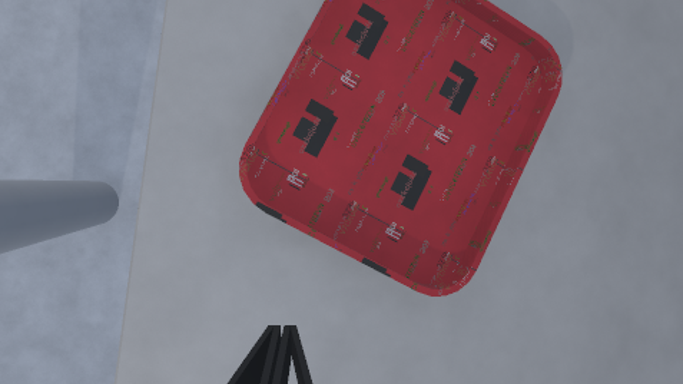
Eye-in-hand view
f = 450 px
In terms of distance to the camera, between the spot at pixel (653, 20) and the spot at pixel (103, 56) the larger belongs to the spot at pixel (103, 56).
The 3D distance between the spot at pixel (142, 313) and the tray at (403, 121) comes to 9.9 inches.
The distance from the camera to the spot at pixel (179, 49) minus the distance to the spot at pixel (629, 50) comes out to -3.6 inches.
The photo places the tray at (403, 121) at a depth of 14.8 inches.
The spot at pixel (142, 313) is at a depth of 13.2 inches.
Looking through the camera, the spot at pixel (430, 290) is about 14.3 inches away.
